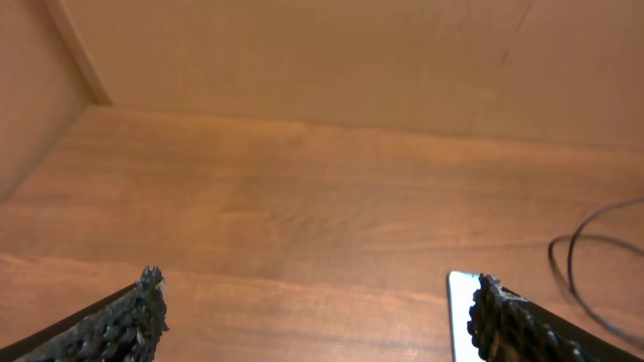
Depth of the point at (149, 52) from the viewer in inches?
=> ~25.0 inches
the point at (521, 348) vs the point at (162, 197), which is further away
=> the point at (162, 197)
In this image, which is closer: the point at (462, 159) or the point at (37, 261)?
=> the point at (37, 261)
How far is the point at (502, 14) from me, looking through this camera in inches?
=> ~21.1 inches
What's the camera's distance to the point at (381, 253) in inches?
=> ~21.1 inches
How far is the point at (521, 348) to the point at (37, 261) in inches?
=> ~25.6 inches
